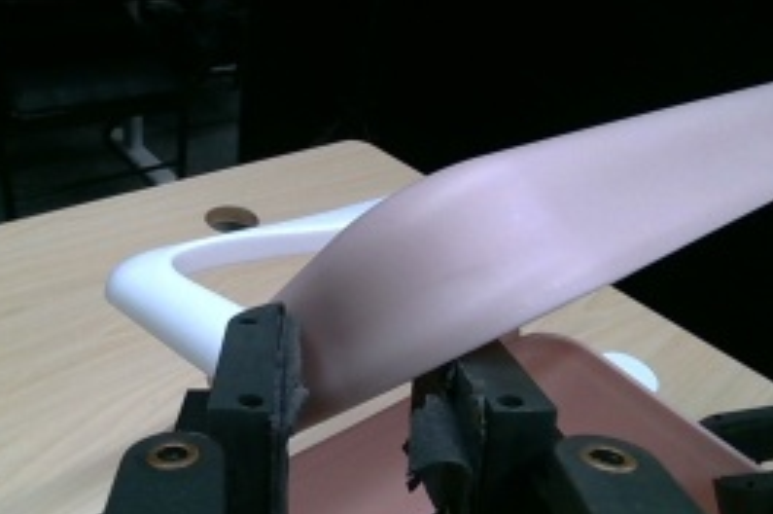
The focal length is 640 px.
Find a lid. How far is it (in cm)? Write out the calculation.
Position in the image: (581, 197)
Edge pixels: (550, 142), (615, 279)
Size in the image = sqrt((615 - 550)**2 + (279 - 142)**2) = 152 px
True size ~ 2.3 cm
Depth = focal length * true size / size in the image = 640 * 2.3 / 152 = 9.7 cm
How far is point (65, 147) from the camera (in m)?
1.944
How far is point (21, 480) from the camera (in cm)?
34.9
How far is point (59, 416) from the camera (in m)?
0.386
